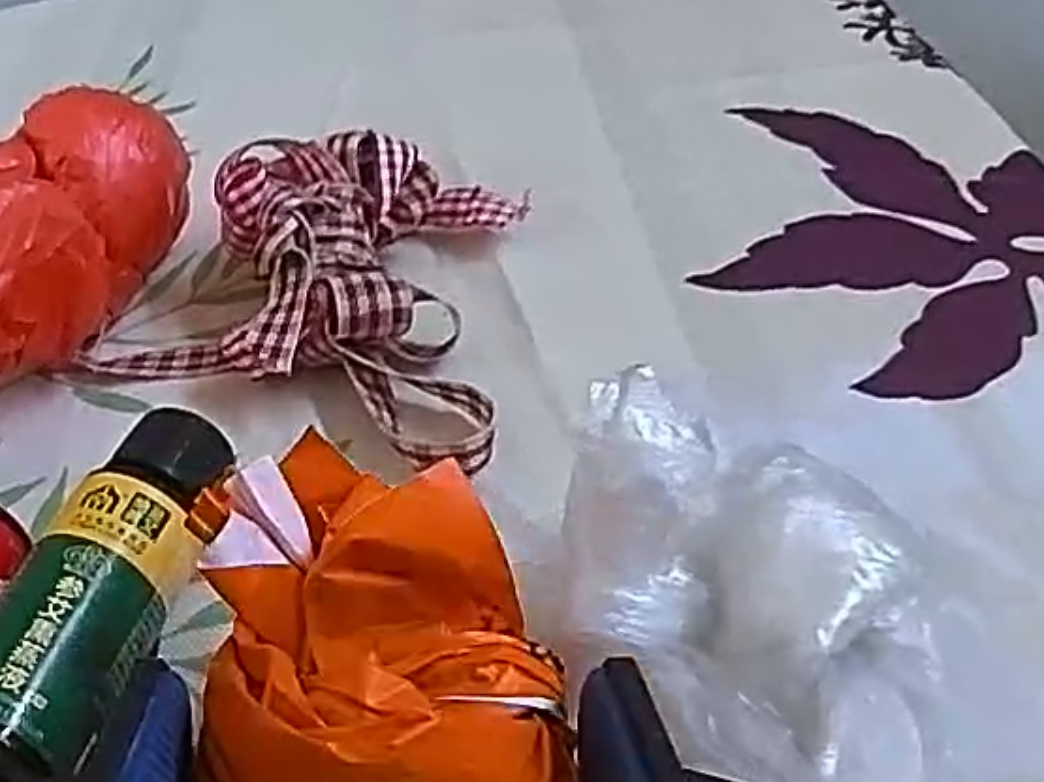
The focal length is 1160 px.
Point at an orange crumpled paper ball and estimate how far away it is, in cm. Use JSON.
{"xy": [367, 754], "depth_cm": 10.2}
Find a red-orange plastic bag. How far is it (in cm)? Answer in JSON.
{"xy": [29, 247], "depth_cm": 20.1}
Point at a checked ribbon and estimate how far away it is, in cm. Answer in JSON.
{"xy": [339, 265], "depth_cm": 22.5}
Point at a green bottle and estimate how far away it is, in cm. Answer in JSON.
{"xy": [76, 623], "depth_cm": 15.8}
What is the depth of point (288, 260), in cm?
22.7
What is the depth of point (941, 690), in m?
0.152
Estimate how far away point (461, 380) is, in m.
0.218
